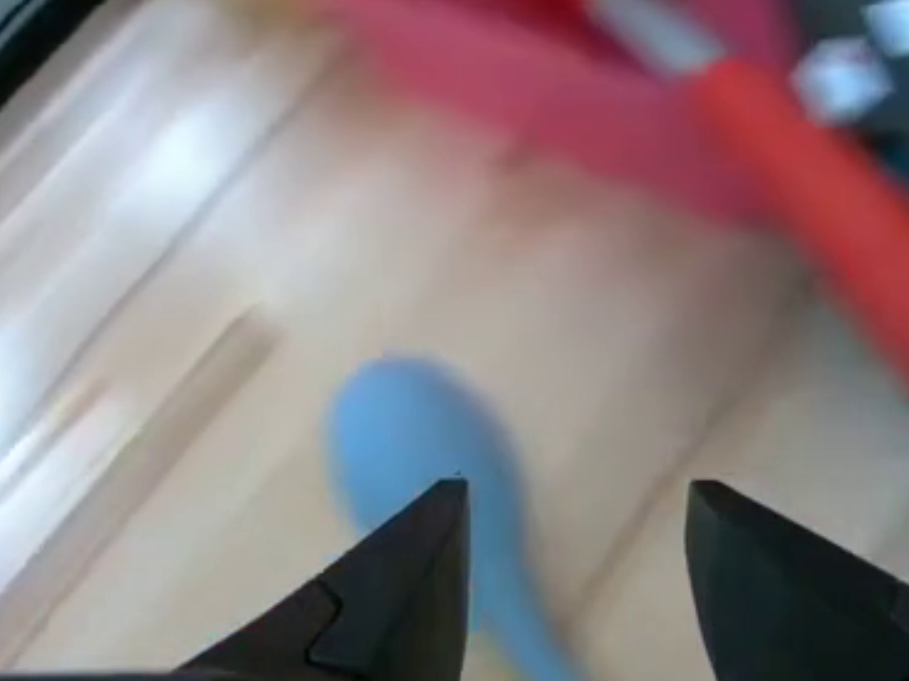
To center on the grey spoon seen at x=412, y=429, the arm must translate left.
The gripper's remaining advance to be level with the grey spoon seen at x=412, y=429 is 14.1 cm.
